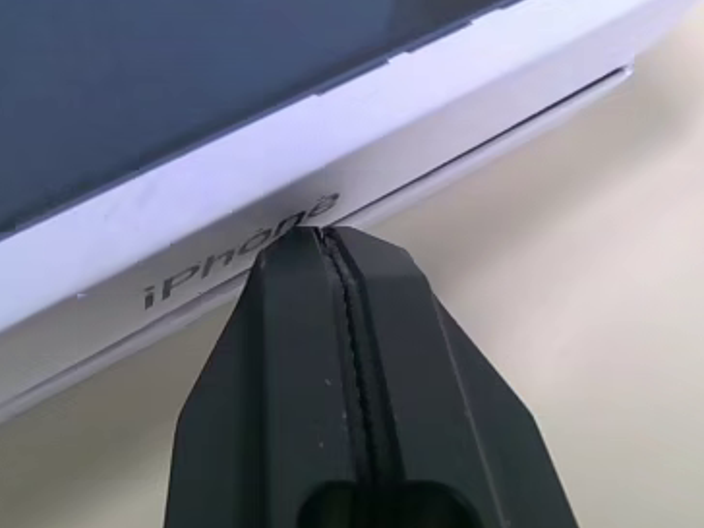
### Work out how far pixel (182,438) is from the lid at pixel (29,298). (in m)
Around 0.022 m.

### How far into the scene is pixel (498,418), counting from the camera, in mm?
Pixel (498,418) sits about 68 mm away.

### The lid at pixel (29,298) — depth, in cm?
The depth is 7.3 cm.

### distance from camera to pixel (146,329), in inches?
3.9 in from the camera.

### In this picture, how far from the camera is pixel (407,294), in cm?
7.6 cm or so.

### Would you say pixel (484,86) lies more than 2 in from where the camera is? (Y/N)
Y.

